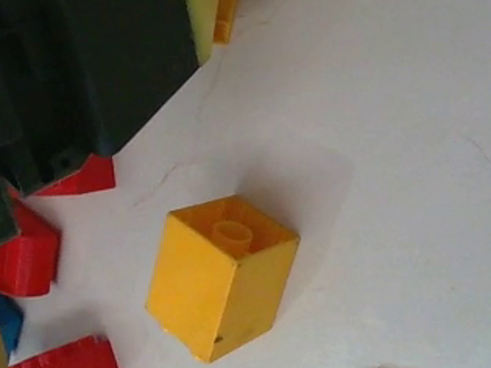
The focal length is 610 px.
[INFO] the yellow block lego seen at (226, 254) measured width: 42 mm
